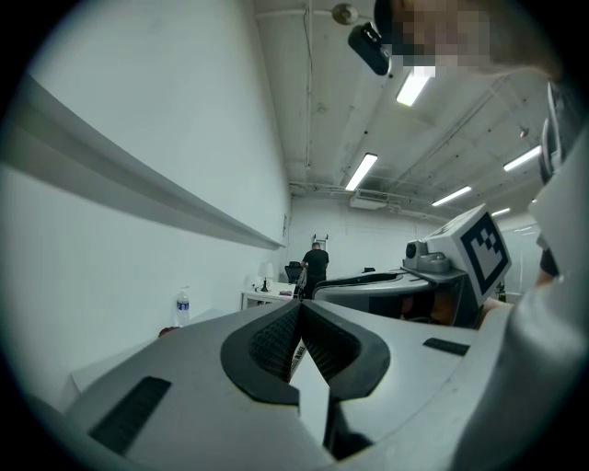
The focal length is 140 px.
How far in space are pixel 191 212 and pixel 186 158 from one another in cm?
34.4

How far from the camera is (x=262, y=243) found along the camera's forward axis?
6.890ft

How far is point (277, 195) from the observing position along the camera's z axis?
2234 millimetres

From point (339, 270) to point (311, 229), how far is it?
138.5cm

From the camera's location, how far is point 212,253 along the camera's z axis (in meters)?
0.900

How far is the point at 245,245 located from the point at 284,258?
2380 millimetres

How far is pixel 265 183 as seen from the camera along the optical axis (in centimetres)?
152.2

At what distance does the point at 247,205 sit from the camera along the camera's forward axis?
1.086 meters

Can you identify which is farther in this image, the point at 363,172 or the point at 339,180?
the point at 339,180

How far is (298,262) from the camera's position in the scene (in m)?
3.552

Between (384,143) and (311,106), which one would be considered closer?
(311,106)

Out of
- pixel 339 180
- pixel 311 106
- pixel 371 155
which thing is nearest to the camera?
pixel 311 106

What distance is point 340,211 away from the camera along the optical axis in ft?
12.997

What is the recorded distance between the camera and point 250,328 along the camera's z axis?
6.6cm

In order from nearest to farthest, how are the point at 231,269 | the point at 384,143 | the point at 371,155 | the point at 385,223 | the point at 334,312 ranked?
the point at 334,312, the point at 231,269, the point at 371,155, the point at 384,143, the point at 385,223

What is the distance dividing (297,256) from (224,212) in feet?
10.312

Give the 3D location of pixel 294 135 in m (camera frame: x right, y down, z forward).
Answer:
(-0.012, -1.590, 1.979)

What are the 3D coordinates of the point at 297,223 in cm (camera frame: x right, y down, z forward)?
(5.7, -30.4, 393.9)

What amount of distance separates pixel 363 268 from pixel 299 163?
10.434 feet

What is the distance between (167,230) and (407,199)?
466.9cm

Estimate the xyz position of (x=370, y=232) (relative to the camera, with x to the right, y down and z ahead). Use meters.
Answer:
(2.203, -0.042, 3.816)

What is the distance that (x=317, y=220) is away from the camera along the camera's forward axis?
12.897 ft

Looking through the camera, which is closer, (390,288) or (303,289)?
(390,288)
